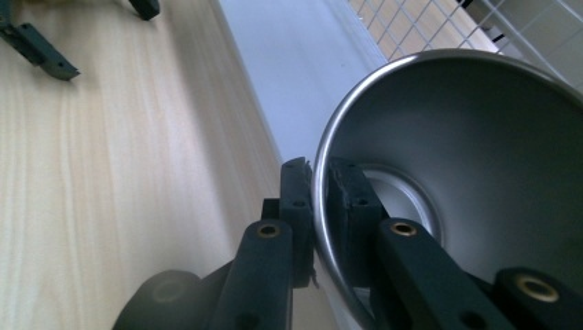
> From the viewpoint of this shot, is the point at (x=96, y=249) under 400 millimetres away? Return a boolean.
True
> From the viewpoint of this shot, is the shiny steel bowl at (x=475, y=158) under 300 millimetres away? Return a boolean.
True
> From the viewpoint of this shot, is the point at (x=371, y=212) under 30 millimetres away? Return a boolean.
False
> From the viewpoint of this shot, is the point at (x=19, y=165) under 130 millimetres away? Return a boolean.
False
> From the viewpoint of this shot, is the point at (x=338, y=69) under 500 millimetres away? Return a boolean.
True
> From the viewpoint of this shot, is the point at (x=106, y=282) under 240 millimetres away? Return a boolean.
True
